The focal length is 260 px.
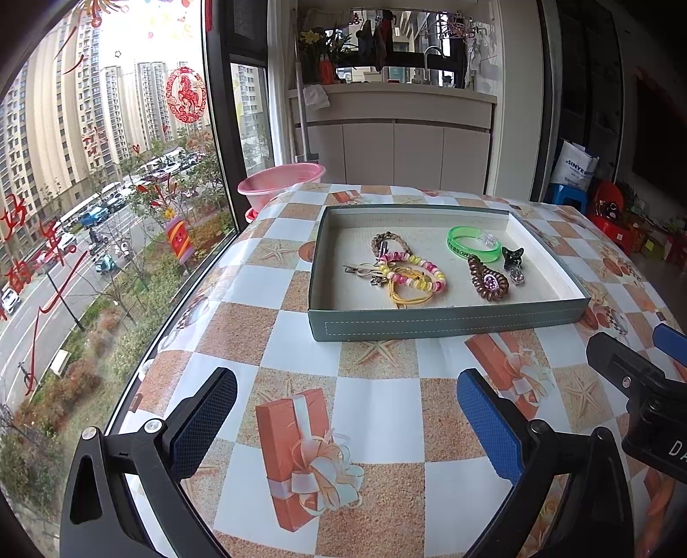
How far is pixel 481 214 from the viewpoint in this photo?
353mm

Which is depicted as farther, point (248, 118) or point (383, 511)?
point (248, 118)

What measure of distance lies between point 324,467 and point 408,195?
478mm

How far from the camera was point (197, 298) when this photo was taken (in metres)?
0.27

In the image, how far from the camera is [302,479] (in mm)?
134

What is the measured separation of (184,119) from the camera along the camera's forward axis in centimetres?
69.4

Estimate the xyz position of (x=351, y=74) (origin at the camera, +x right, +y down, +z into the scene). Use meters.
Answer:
(0.031, -1.522, 1.380)

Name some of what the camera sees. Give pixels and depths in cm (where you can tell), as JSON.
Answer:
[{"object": "yellow cord", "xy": [405, 296]}, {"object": "pink basin", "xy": [281, 182]}, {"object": "brown coil hair tie", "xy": [489, 279]}, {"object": "pink-yellow bead bracelet", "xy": [417, 272]}, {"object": "grey-green shallow tray", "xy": [446, 328], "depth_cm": 20.9}, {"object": "brown bead bracelet", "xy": [388, 242]}]

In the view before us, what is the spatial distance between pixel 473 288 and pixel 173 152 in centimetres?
100.1

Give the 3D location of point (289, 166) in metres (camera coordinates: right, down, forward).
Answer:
(-0.281, -0.626, 1.182)

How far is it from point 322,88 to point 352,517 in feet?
5.27

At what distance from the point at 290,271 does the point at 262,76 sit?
1557 millimetres

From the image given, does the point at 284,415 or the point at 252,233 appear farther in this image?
the point at 252,233

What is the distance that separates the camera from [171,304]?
2.644ft

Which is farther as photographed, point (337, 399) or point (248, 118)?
point (248, 118)

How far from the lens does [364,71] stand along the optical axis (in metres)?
1.35

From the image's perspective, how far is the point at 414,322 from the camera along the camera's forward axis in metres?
0.20

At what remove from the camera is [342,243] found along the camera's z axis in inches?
13.34
